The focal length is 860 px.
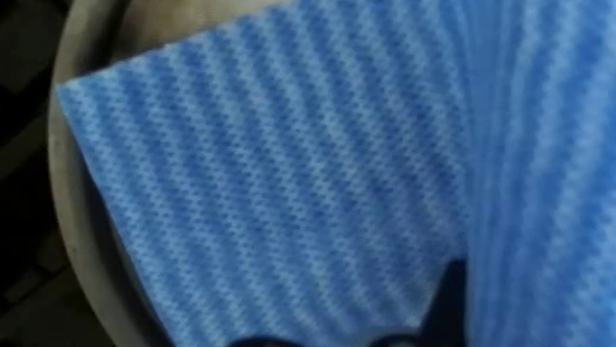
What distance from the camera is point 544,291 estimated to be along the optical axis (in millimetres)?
123

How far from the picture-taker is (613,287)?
0.388ft

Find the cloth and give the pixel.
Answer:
(303, 161)

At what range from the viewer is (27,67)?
12.64 inches

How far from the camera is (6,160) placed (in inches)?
12.71

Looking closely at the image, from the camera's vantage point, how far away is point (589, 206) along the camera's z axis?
0.121 m

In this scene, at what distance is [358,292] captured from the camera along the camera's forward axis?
7.17 inches
